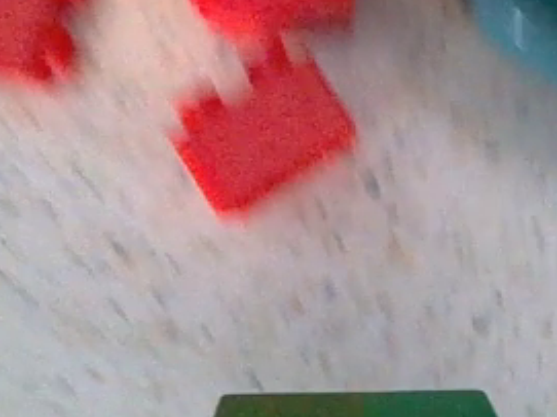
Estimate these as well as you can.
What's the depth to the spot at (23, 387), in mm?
Estimated at 190 millimeters.
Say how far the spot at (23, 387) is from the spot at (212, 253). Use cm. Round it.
The distance is about 5 centimeters.
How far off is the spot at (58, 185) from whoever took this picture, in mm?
It's 189 millimeters away.
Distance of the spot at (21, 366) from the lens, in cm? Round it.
Approximately 19 centimeters.
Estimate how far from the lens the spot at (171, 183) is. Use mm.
The depth is 187 millimeters.
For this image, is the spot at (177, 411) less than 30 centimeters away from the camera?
Yep.
